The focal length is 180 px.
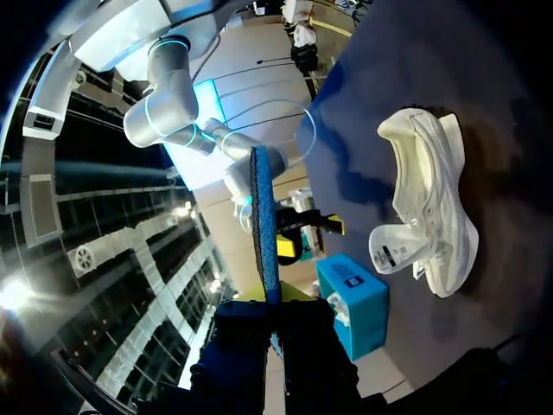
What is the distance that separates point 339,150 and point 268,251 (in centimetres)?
55.5

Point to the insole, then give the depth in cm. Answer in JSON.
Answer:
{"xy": [264, 216], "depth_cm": 8.7}

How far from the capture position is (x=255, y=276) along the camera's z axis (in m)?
2.701

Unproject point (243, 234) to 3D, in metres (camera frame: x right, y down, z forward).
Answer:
(-0.438, 0.315, 2.467)

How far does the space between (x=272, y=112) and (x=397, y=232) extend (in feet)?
7.238

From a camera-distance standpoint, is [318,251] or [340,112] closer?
[340,112]

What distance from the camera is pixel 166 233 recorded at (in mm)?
4644

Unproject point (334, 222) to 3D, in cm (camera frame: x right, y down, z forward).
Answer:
(9.3, 1.7, 27.4)

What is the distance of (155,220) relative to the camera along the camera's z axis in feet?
14.025

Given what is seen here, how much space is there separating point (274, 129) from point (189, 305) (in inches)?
205.34

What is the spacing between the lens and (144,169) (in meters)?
4.107

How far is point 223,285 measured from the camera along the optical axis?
6.248 meters

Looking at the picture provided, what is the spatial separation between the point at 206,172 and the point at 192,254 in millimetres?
4658

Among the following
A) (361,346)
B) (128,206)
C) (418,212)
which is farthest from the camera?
(128,206)

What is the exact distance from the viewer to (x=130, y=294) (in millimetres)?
2697

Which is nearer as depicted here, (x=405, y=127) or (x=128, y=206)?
(x=405, y=127)

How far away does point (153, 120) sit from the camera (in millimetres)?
295

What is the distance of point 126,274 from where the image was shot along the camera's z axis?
9.248 ft
